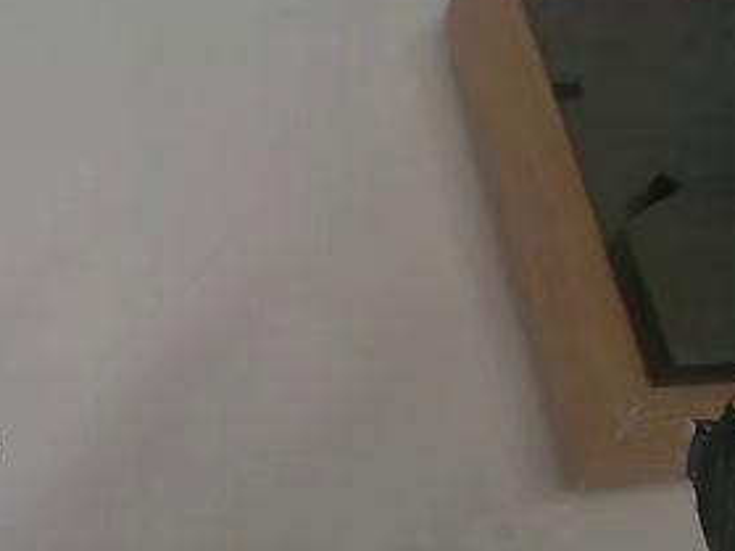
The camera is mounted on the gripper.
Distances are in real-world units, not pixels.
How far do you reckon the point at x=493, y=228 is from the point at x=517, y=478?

56mm

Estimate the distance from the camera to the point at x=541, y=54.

215mm

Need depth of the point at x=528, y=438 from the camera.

196mm

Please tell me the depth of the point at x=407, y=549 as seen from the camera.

179mm

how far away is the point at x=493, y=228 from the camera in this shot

222mm

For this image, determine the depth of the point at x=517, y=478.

191mm

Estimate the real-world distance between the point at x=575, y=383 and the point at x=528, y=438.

16mm

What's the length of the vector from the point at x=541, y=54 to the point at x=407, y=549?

101mm

